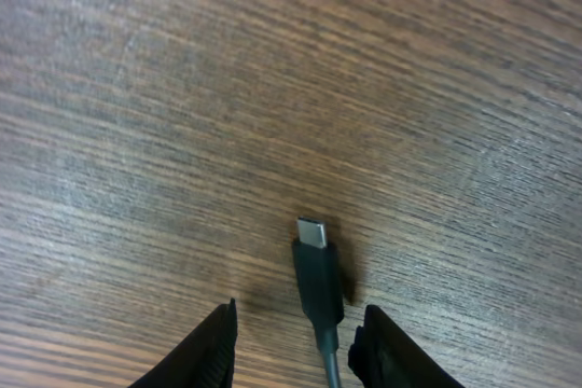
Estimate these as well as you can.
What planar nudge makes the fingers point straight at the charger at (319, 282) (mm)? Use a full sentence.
Getting the TCP in line with the charger at (319, 282) takes 6 mm right and 10 mm up.
